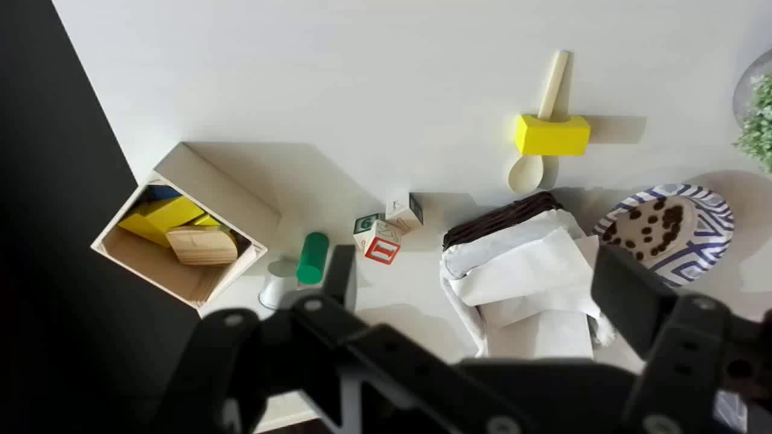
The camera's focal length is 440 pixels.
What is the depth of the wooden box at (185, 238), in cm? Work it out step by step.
Physical span: about 14.4 cm
Endpoints: (152, 283), (231, 179)
Apparent span = sqrt((231 - 152)^2 + (283 - 179)^2) = 131 px
Depth = focal length * physical span / apparent span = 440 * 14.4 / 131 = 48.4 cm
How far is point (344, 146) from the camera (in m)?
0.46
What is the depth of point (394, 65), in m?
0.41
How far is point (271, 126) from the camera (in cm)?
44.8
